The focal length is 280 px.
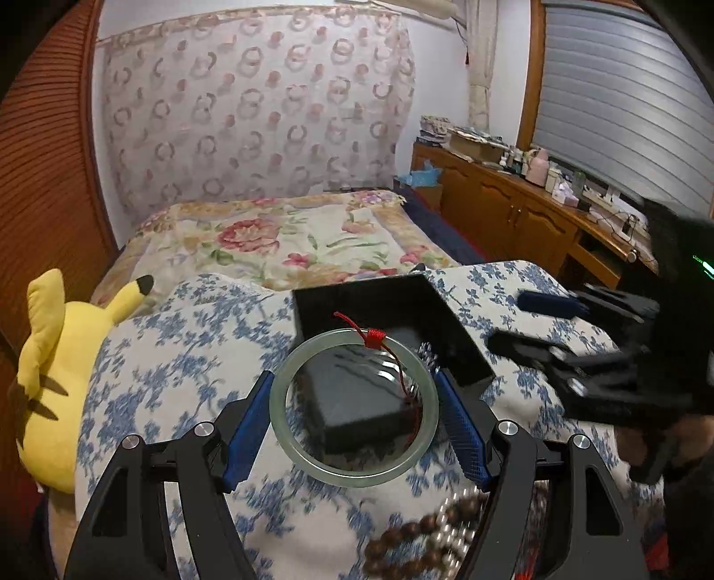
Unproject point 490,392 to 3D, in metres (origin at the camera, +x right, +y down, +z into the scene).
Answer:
(0.127, 0.085, 0.230)

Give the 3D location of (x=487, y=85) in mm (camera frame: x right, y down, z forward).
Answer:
(1000, -1663, 1420)

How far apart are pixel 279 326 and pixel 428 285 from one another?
0.155 meters

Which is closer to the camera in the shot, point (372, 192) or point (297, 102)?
point (372, 192)

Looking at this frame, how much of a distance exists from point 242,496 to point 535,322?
374 millimetres

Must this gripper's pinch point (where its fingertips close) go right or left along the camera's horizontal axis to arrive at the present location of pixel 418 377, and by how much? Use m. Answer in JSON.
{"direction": "right", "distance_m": 0.028}

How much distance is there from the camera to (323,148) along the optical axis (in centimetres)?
178.7

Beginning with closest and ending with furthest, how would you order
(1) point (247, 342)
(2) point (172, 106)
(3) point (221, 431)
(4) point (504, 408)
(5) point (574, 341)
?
(3) point (221, 431) → (4) point (504, 408) → (1) point (247, 342) → (5) point (574, 341) → (2) point (172, 106)

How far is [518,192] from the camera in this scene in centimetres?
123.5

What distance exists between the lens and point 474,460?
2.68 inches

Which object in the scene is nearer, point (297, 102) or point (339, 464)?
point (339, 464)

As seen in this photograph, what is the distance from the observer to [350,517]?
14.6cm

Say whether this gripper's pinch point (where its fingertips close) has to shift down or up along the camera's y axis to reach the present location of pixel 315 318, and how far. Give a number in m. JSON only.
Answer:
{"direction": "up", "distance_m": 0.021}

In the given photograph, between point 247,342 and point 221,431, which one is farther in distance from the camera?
point 247,342

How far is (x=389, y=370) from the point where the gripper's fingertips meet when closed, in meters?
0.111

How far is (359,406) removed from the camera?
0.213 m

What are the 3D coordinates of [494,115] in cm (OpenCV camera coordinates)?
(106.1, -145.2, 155.1)

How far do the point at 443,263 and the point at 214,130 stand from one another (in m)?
1.707

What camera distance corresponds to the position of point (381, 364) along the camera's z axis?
0.791 feet

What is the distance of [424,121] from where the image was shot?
185.9 cm

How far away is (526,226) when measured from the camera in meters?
1.237

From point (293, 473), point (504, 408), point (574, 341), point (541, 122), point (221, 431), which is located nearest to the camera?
point (221, 431)

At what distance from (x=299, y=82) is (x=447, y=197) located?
52.96 inches

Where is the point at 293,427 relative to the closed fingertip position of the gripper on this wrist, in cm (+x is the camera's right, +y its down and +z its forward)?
(-4.9, 6.2, 6.6)

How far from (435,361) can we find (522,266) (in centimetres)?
29.8

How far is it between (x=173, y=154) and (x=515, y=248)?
2.281 m

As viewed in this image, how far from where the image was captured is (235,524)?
0.130m
